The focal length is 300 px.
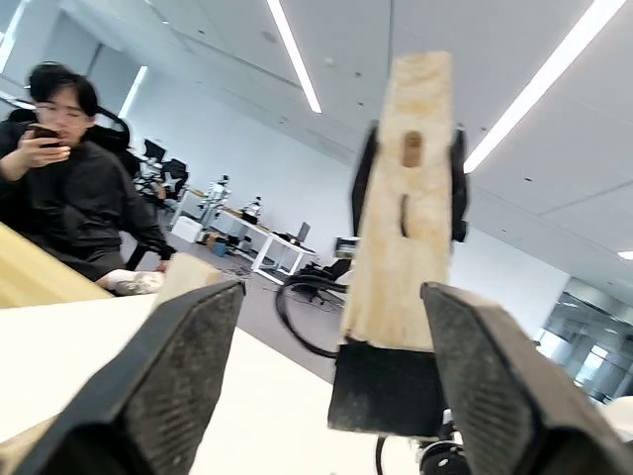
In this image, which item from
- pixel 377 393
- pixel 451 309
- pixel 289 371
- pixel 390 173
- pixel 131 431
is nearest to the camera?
pixel 131 431

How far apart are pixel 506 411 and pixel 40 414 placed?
1.452 feet

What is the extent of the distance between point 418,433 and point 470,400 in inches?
2.67

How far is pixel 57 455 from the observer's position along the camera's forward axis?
45 millimetres

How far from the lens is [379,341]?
128mm

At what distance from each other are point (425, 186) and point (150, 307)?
66.8cm

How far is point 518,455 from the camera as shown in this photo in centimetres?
5.4

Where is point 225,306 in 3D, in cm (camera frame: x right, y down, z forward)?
(-2.9, 1.3, 8.6)

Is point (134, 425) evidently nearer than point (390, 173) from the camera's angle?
Yes

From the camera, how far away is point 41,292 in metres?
0.535

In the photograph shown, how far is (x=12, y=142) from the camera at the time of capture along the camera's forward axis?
1015 millimetres

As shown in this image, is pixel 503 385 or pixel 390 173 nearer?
pixel 503 385

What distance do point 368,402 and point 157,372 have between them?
0.299ft

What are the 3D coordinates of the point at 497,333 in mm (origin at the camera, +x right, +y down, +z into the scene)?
(35, 15, 62)

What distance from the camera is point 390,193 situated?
6.52 inches

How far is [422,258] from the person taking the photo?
0.146 metres

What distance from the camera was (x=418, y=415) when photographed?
0.123 m

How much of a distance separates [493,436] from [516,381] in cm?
1.6

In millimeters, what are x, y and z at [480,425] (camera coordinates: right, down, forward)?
(34, 36, 66)

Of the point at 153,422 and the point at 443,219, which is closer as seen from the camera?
the point at 153,422

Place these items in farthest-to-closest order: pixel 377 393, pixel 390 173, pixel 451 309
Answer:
1. pixel 390 173
2. pixel 377 393
3. pixel 451 309

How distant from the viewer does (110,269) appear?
1.091 metres

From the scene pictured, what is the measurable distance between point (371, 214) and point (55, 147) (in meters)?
1.224
